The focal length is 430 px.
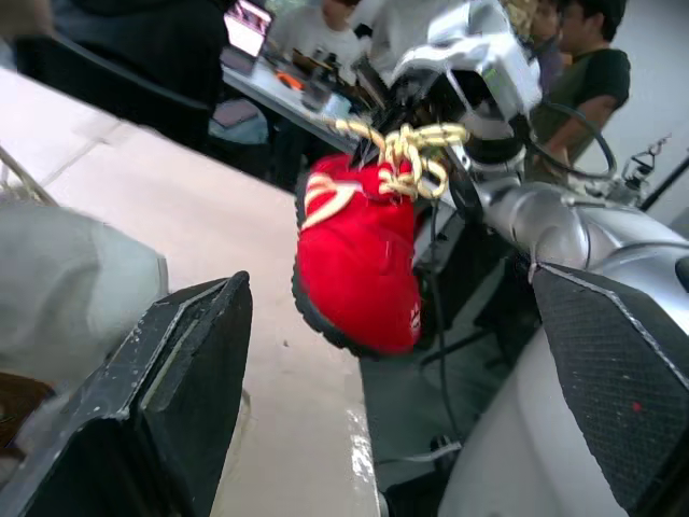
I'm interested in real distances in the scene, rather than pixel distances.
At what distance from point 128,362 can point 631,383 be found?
0.078 metres

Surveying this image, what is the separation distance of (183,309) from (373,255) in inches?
5.32

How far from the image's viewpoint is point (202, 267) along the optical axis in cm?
47.9

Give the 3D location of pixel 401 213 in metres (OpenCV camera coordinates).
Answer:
(0.026, -0.023, 0.219)

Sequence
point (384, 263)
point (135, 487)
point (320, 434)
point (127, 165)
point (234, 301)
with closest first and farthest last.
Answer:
point (135, 487), point (234, 301), point (384, 263), point (320, 434), point (127, 165)

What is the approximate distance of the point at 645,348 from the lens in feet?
0.219

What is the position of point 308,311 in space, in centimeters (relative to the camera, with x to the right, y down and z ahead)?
(-2.0, 2.5, 20.3)

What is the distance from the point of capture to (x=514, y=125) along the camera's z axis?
262 mm

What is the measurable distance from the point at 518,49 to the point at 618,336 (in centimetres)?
21.1

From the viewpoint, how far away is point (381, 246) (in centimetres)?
20.8

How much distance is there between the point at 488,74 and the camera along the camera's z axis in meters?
0.230

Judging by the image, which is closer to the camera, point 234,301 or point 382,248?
point 234,301

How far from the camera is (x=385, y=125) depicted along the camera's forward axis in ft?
0.844

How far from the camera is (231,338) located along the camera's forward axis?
8.5cm

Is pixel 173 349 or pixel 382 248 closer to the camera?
pixel 173 349

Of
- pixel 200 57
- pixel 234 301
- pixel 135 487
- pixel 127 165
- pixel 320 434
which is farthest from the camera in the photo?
pixel 200 57

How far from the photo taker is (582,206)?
1.159ft

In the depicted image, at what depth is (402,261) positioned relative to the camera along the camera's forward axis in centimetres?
21.2

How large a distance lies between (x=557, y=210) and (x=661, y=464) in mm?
331

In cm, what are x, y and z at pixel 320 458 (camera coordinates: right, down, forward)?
(-2.7, 17.1, 36.3)

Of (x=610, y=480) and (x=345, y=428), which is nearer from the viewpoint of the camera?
(x=610, y=480)

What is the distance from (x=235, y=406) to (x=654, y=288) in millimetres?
274
